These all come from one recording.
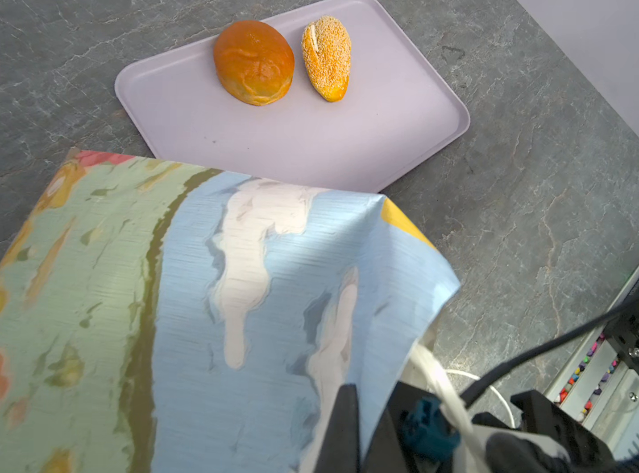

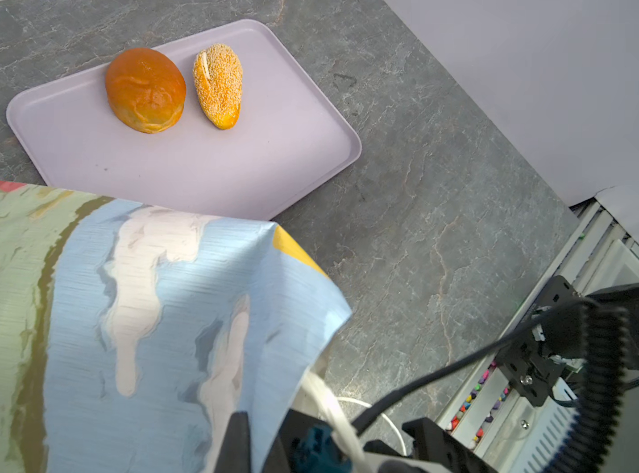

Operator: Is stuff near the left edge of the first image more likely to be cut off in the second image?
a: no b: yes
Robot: b
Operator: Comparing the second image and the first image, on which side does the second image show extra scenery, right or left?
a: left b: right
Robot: b
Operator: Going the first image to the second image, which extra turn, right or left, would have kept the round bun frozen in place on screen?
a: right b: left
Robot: b
